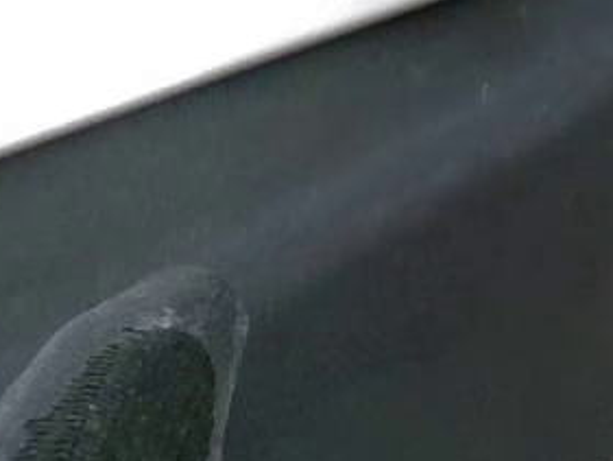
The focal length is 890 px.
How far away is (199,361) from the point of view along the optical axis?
0.089 metres

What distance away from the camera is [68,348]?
0.267 ft

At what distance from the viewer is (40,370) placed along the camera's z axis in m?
0.080

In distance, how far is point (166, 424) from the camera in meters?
0.082

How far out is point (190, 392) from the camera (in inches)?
3.41

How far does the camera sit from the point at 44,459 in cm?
7.0

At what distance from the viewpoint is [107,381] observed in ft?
0.254
